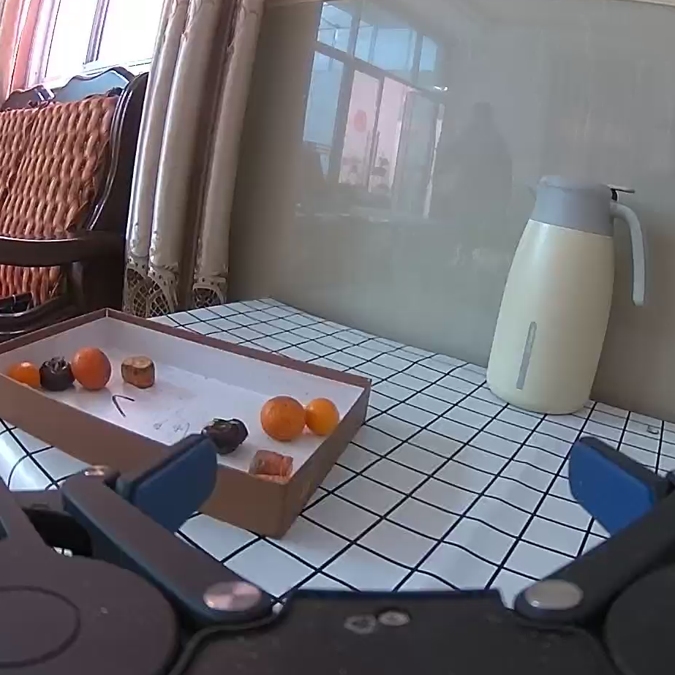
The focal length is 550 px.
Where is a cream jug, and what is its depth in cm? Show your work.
Position in the image: (548, 305)
Edges: (544, 412), (602, 185)
Size in pixels = sqrt((602 - 544)^2 + (412 - 185)^2) = 234 px
Physical size: about 26.8 cm
Distance = focal length * physical size / size in pixels = 550 * 26.8 / 234 = 63.0 cm
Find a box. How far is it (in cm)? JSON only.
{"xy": [131, 444], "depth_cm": 34.2}
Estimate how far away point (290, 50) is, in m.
0.884
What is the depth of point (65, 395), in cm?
45.0
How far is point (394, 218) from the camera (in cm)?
82.0
